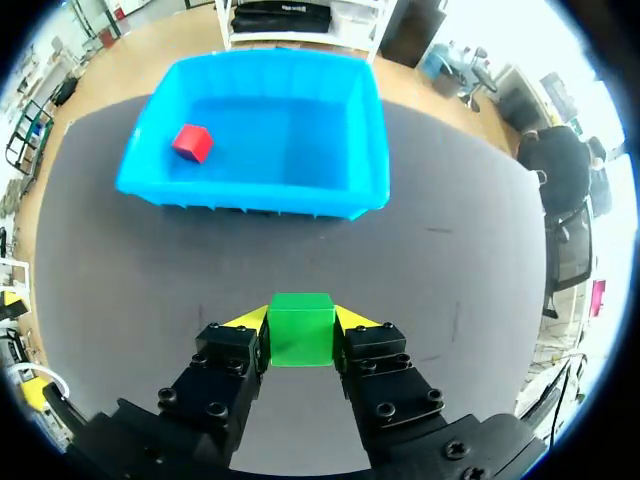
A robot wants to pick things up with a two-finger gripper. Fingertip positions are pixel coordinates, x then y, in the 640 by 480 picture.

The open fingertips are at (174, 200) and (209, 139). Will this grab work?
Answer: No

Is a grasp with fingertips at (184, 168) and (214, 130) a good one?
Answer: Yes

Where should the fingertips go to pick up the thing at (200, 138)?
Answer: [[183, 177], [207, 123]]

